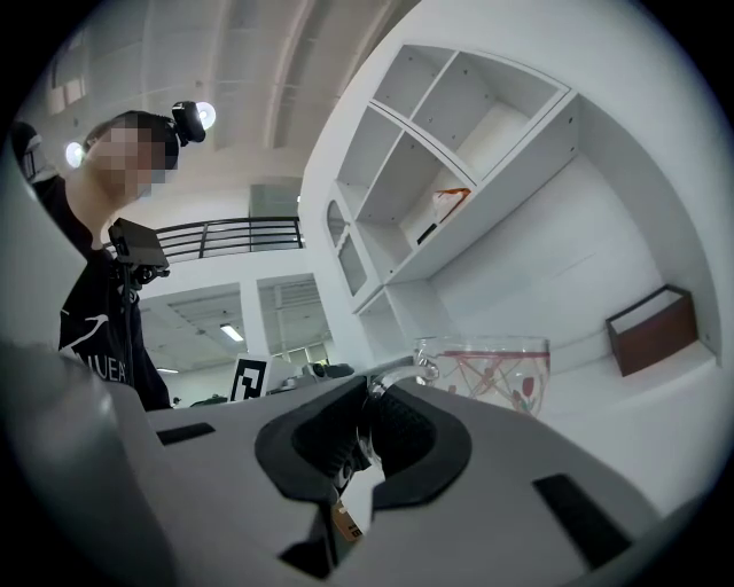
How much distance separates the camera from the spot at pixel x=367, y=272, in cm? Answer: around 66.5 cm
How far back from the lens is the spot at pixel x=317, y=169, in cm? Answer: around 180.8 cm
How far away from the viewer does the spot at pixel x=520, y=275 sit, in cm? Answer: around 42.9 cm
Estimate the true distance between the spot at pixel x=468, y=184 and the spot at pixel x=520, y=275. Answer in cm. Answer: around 33.3 cm
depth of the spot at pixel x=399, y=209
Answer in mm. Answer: around 730 mm
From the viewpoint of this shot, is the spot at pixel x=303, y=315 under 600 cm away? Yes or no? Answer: yes
